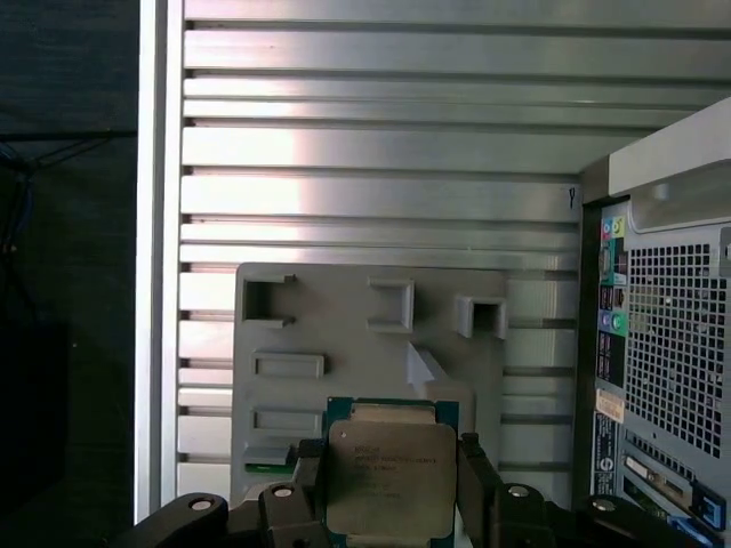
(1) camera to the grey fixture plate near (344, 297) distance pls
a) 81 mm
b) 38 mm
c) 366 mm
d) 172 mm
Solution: c)
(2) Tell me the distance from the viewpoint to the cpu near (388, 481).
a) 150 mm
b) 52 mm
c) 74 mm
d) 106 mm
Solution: a)
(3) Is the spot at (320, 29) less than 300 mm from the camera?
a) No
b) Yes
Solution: a)
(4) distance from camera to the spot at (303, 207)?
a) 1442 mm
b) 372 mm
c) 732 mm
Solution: b)
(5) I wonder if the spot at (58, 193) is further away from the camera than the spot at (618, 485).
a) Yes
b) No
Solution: a)
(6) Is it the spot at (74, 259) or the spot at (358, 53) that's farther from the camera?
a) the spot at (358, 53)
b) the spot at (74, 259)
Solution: b)
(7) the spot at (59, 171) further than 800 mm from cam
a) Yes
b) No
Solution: a)
